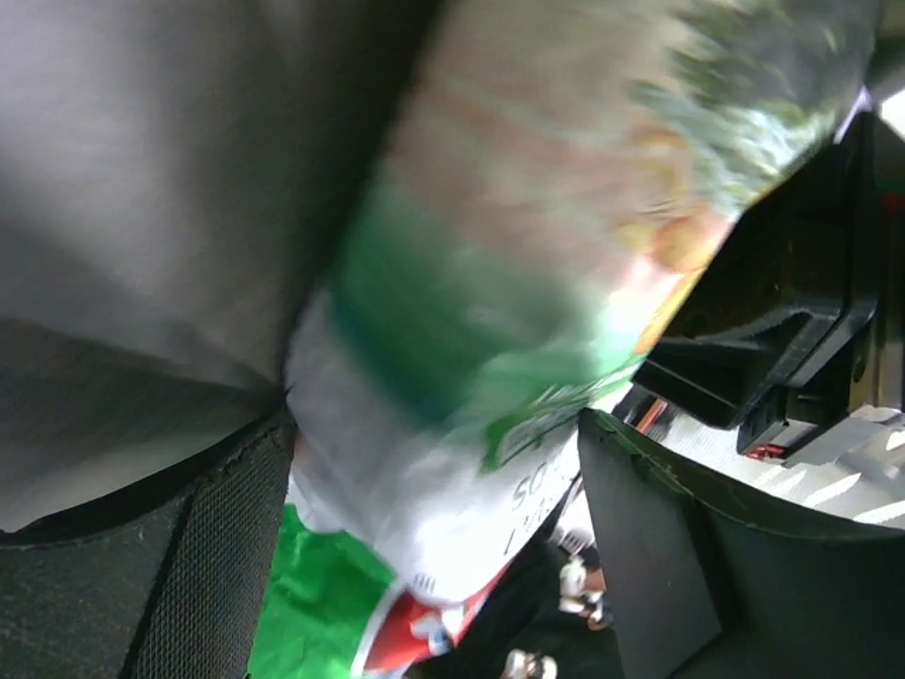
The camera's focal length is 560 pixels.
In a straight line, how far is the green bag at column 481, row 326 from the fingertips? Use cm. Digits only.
4.9
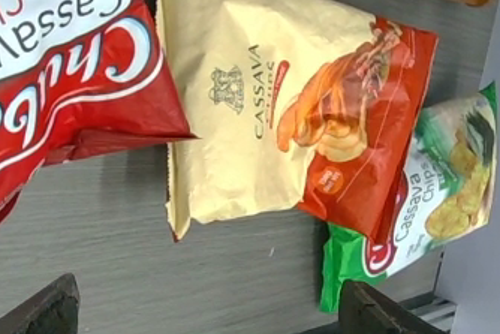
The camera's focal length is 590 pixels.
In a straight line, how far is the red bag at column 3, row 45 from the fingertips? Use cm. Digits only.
16.5
